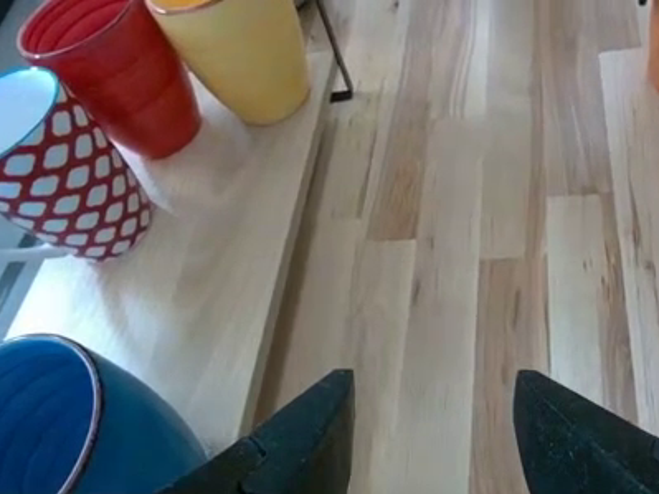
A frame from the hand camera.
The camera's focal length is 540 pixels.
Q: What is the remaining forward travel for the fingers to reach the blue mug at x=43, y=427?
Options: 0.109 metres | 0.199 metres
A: 0.109 metres
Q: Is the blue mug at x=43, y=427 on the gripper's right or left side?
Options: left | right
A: left
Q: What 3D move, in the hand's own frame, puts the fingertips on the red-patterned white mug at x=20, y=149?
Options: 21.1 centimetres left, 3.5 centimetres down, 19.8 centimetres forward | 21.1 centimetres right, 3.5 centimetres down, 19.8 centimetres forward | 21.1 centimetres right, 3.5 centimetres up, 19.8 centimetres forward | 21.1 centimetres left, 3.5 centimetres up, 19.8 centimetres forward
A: 21.1 centimetres left, 3.5 centimetres up, 19.8 centimetres forward
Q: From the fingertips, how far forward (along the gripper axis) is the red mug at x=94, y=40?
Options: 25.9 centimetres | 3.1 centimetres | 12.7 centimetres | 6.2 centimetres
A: 25.9 centimetres
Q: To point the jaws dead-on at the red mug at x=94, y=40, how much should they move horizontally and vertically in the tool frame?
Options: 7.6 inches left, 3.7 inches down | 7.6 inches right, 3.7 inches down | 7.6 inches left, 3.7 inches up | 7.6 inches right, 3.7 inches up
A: 7.6 inches left, 3.7 inches up
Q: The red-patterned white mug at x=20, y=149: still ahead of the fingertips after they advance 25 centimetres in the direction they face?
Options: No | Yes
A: No
